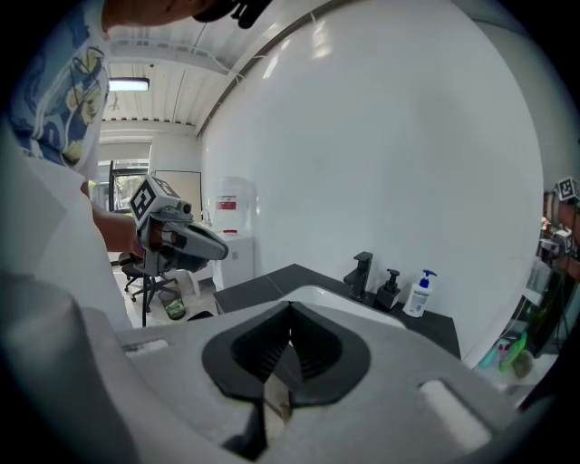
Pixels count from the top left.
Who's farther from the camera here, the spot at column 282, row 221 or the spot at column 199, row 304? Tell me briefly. The spot at column 199, row 304 is further.
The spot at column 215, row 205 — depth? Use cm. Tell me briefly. It's roughly 96.9cm from the lens.
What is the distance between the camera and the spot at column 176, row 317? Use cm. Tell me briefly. 100.9cm from the camera.
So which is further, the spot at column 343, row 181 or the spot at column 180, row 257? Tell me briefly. The spot at column 343, row 181 is the more distant one.
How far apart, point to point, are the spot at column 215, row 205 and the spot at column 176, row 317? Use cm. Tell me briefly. 121.9cm
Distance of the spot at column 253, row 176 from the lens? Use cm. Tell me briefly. Its depth is about 100.9cm.
